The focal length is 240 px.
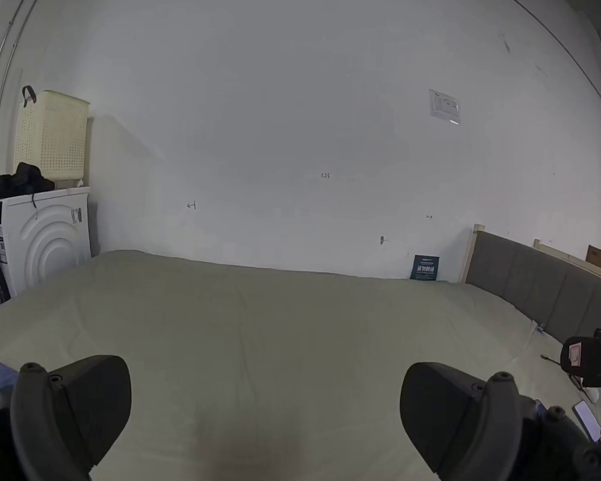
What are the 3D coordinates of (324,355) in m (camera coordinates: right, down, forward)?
(0.065, 0.276, 0.549)

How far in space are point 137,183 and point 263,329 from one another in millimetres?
1029

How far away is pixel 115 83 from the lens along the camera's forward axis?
91.9 cm

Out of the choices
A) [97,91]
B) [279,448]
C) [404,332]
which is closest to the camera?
[279,448]

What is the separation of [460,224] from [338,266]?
30.63 inches

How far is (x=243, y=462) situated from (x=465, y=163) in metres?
1.583

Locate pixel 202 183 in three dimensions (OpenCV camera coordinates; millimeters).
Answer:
(-470, -282, 1097)

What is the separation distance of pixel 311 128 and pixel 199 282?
84.7cm

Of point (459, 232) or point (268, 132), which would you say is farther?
point (459, 232)

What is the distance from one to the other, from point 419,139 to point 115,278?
1542mm

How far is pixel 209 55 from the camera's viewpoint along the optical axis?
3.133 feet

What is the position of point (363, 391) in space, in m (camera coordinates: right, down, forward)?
(0.141, 0.312, 0.437)

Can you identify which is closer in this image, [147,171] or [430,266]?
[147,171]

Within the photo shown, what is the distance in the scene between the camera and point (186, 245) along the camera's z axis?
1.153m

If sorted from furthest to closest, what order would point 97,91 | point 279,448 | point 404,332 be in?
point 97,91 > point 404,332 > point 279,448

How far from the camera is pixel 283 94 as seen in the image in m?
1.037

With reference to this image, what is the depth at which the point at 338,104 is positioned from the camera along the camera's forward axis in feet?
3.502

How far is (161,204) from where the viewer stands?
3.608 ft

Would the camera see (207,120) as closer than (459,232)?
Yes

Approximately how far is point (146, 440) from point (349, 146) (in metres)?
1.255

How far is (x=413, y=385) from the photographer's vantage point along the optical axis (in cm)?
7.9

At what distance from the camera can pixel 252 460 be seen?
260 mm

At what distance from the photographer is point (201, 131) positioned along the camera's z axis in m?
1.043
